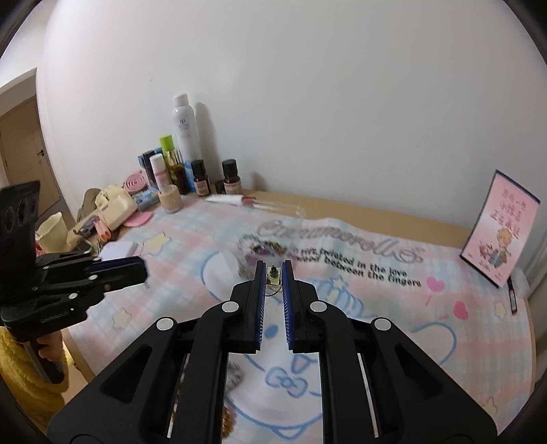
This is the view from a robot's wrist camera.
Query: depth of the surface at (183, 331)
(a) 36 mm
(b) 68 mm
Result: (b) 68 mm
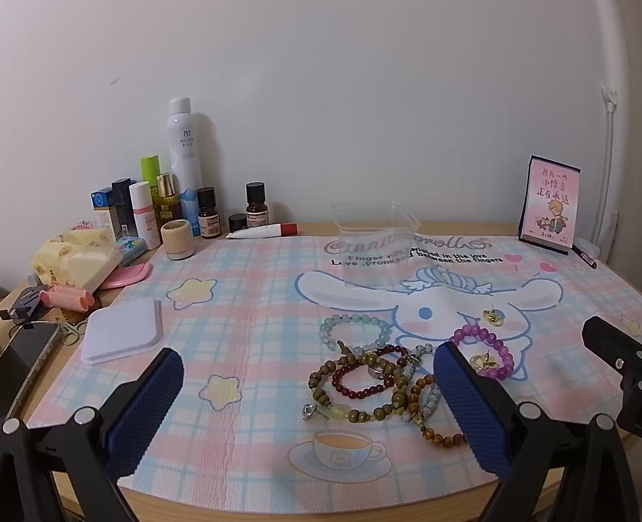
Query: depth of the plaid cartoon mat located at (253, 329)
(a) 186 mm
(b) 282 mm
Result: (b) 282 mm
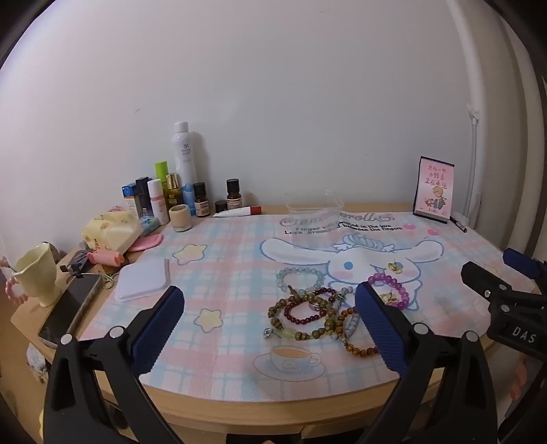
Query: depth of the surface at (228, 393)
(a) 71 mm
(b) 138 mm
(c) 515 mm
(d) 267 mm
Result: (b) 138 mm
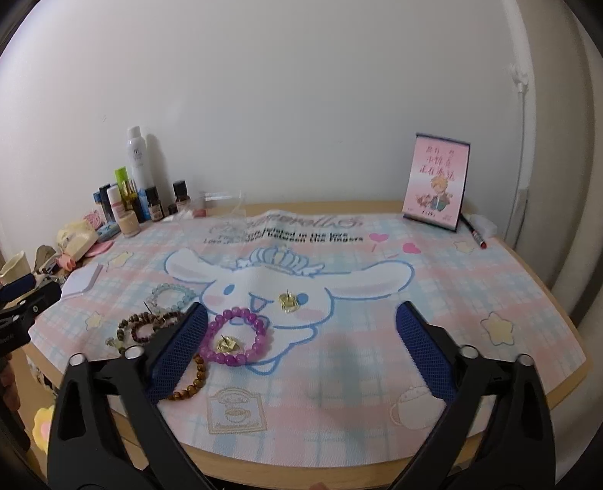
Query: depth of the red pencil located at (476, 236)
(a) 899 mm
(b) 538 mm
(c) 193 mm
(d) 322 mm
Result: (d) 322 mm
